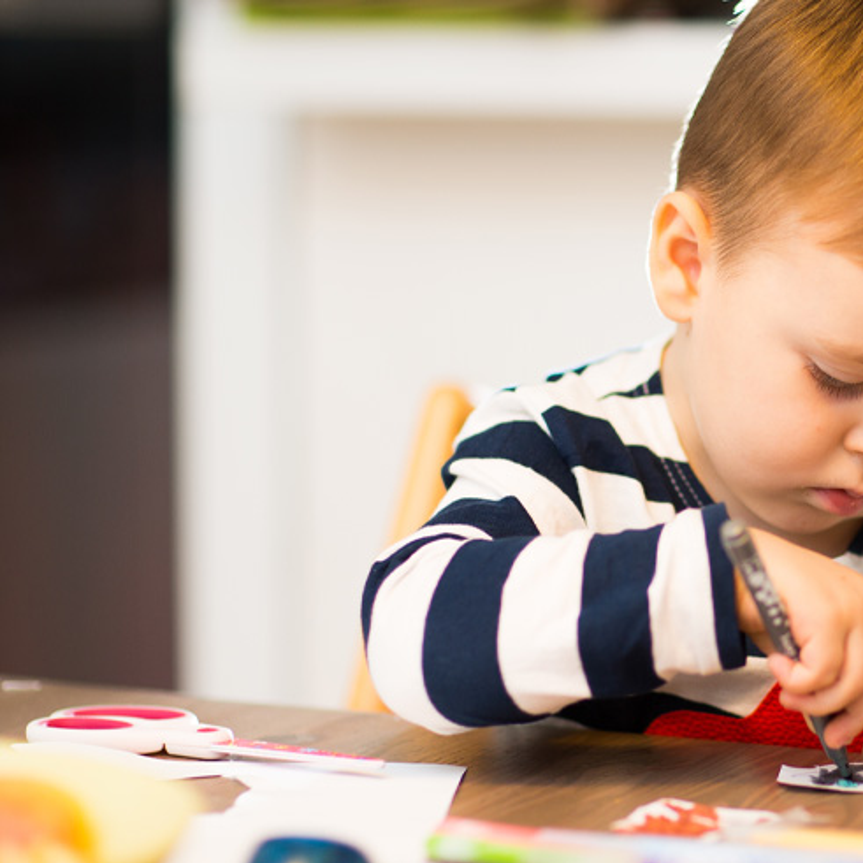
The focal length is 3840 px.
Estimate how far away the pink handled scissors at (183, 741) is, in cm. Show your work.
Opposite edges: (24, 732), (380, 759)
Actual span across the view ≈ 15.0 cm
Span in pixels = sqrt((380 - 24)^2 + (759 - 732)^2) = 357 px
Distance = focal length * actual span / span in pixels = 3840 * 15.0 / 357 = 161.3 cm
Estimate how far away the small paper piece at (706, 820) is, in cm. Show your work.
Opposite edges: (631, 812), (778, 822)
Actual span across the view ≈ 5.7 cm
Span in pixels = sqrt((778 - 631)^2 + (822 - 812)^2) = 147 px
Distance = focal length * actual span / span in pixels = 3840 * 5.7 / 147 = 148.9 cm
